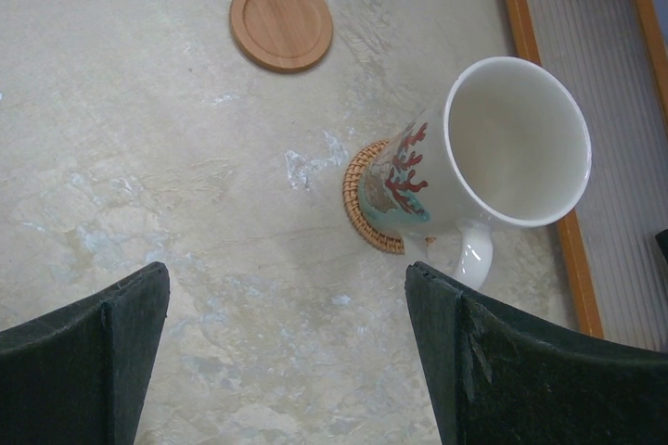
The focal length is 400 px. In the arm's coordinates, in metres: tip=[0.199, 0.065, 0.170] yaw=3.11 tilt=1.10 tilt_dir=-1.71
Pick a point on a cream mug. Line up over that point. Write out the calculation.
Cream mug: pixel (481, 169)
Where the gripper would land: (247, 289)
Gap right in the picture ≈ 0.158 m
Gap up in the picture ≈ 0.082 m
Picture right, in the arm's axes = (cos(yaw), sin(yaw)) = (cos(3.11), sin(3.11)) = (-1.000, 0.032)
Picture up, in the arm's axes = (-sin(yaw), cos(yaw)) = (-0.032, -1.000)
Move = gap right × picture right + gap up × picture up = 0.158 × (-1.000, 0.032) + 0.082 × (-0.032, -1.000) = (-0.161, -0.077) m
Target = tip + move = (0.199, 0.065) + (-0.161, -0.077) = (0.038, -0.012) m
Distance to move = √((-0.161)² + (-0.077)²) = 0.178 m
Lined up to begin with (within 0.02 m)? 0.178 ≥ 0.02, so no
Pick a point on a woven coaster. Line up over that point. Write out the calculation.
Woven coaster: pixel (386, 243)
Where the gripper would land: (247, 289)
Gap right in the picture ≈ 0.115 m
Gap up in the picture ≈ 0.039 m
Picture right, in the arm's axes = (cos(yaw), sin(yaw)) = (cos(3.11), sin(3.11)) = (-1.000, 0.032)
Picture up, in the arm's axes = (-sin(yaw), cos(yaw)) = (-0.032, -1.000)
Move = gap right × picture right + gap up × picture up = 0.115 × (-1.000, 0.032) + 0.039 × (-0.032, -1.000) = (-0.116, -0.035) m
Target = tip + move = (0.199, 0.065) + (-0.116, -0.035) = (0.083, 0.030) m
Distance to move = √((-0.116)² + (-0.035)²) = 0.121 m
Lined up to begin with (within 0.02 m)? 0.121 ≥ 0.02, so no
